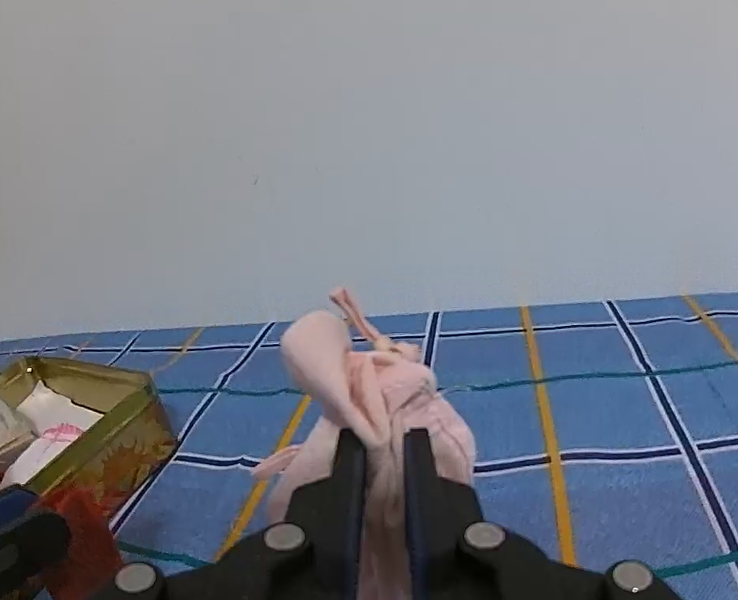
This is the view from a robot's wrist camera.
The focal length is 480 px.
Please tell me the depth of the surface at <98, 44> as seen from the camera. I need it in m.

0.36 meters

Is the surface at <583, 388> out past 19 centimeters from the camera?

yes

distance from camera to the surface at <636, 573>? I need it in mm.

63 millimeters

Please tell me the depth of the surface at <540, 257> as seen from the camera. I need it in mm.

384 millimeters

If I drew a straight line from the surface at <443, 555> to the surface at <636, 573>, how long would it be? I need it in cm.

4 centimeters

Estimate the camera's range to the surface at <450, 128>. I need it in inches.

14 inches

